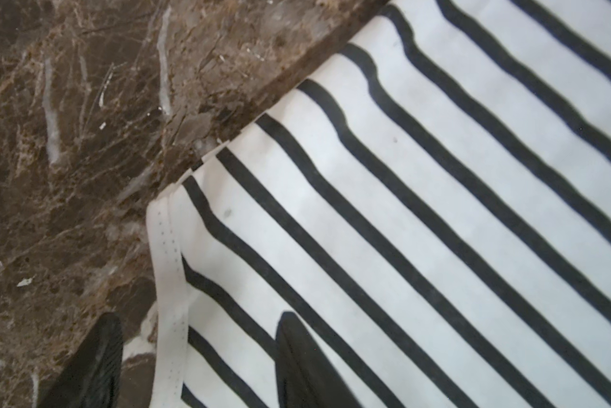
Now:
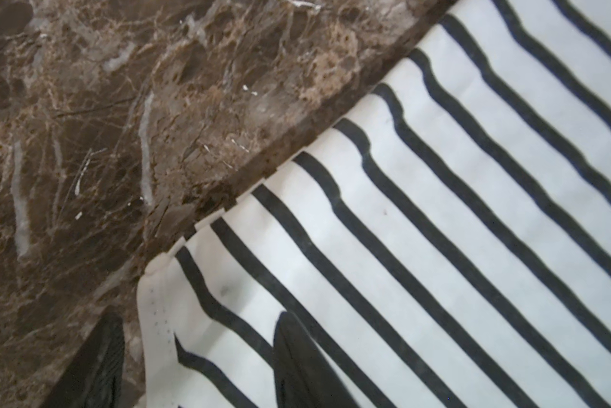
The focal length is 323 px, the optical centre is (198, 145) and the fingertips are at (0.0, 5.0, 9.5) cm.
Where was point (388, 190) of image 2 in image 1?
[398, 117]
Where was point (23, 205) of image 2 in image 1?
[53, 117]
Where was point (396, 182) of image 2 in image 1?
[407, 109]
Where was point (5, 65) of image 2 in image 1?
out of view
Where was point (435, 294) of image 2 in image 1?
[451, 223]
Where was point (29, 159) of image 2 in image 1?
[58, 75]
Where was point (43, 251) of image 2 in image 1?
[72, 159]
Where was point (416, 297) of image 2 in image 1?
[430, 226]
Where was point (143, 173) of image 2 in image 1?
[161, 85]
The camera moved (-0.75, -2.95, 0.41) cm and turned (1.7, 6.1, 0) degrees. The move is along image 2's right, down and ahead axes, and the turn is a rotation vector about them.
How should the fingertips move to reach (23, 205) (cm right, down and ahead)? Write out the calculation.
In image 1: (53, 117)
Lens distortion: small, but non-square pixels can throw off triangulation
Depth by eye: about 12.7 cm
Right of the camera: about -6.9 cm
Down from the camera: about 2.2 cm
Offset = (right, down, depth) - fingertips = (-6.9, 2.2, 12.7) - (0.0, 5.0, 9.5) = (-6.9, -2.8, 3.2) cm
If I closed now, would that point be between the fingertips? no
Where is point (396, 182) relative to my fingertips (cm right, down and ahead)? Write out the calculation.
In image 1: (407, 109)
Lens distortion: small, but non-square pixels can throw off triangulation
Depth by eye: about 12.1 cm
Right of the camera = (x - centre x) * depth / focal length = (396 - 198) * 12.1 / 323 = 7.4 cm
Down from the camera = (y - centre y) * depth / focal length = (182 - 145) * 12.1 / 323 = 1.4 cm
Offset = (right, down, depth) - fingertips = (7.4, 1.4, 12.1) - (0.0, 5.0, 9.5) = (7.4, -3.6, 2.6) cm
If I closed now, would that point be between the fingertips? no
